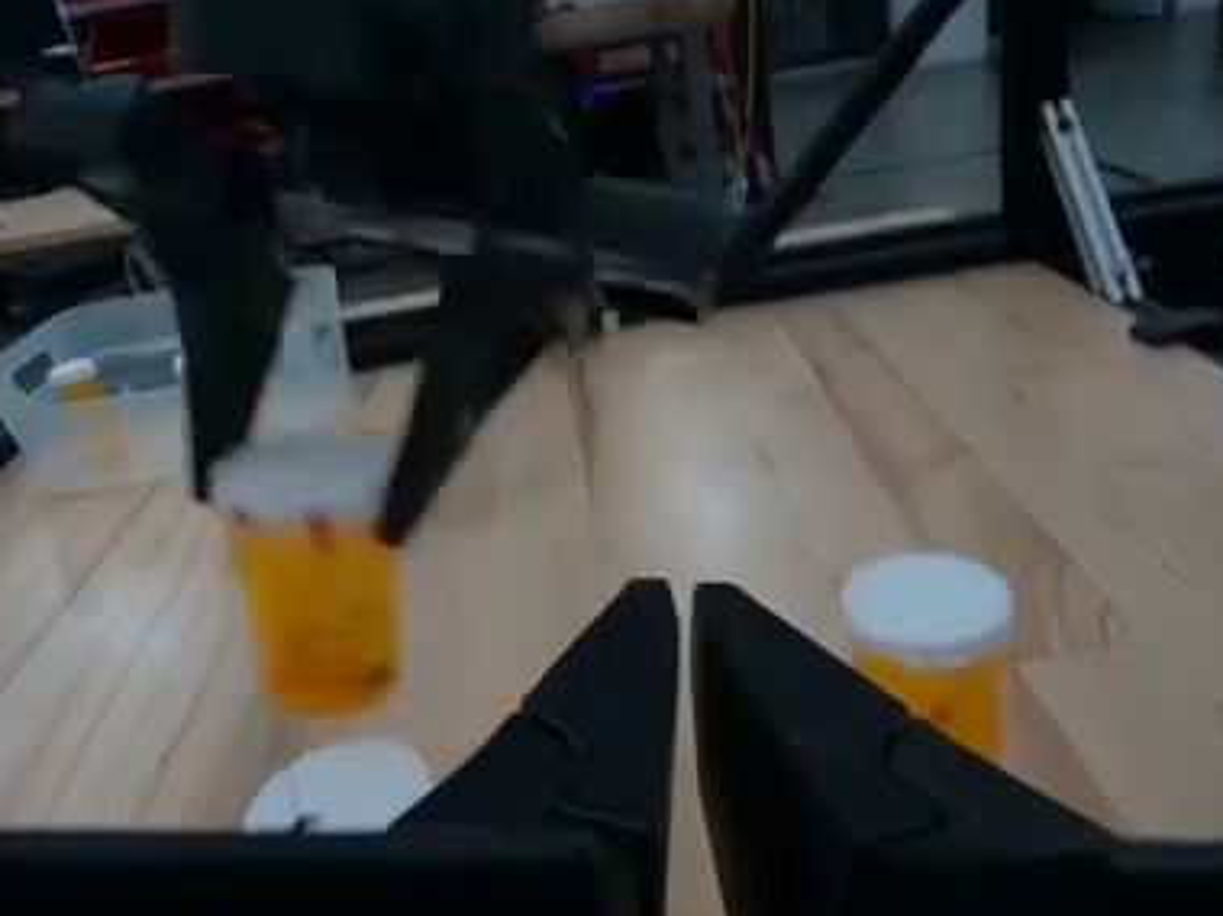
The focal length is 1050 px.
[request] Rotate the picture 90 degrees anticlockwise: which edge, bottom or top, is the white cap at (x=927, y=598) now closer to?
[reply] top
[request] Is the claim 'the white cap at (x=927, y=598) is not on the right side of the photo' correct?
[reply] no
